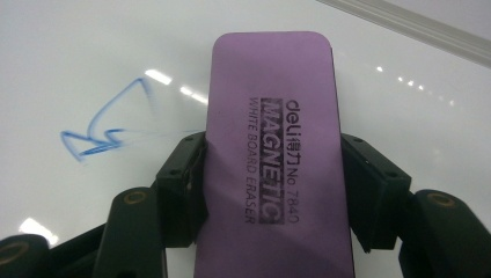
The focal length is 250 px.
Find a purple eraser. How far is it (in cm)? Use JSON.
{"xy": [273, 234], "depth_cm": 7.4}
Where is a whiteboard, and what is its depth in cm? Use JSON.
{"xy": [96, 123], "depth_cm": 12.4}
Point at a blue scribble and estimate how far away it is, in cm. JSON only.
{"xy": [108, 143], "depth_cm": 12.1}
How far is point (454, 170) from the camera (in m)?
0.122
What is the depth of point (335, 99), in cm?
8.5
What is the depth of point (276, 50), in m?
0.091
